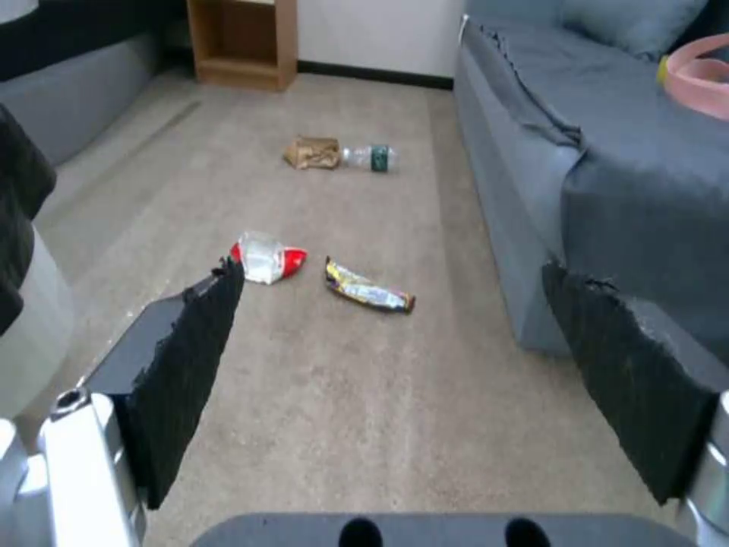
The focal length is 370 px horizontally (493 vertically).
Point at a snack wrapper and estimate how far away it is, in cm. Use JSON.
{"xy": [355, 287], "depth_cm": 77.9}
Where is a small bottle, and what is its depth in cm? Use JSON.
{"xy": [378, 158], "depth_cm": 117.4}
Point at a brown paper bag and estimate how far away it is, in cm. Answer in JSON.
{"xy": [307, 153], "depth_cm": 117.5}
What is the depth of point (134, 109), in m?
1.43
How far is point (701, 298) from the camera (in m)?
0.54
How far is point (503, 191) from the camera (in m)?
0.83
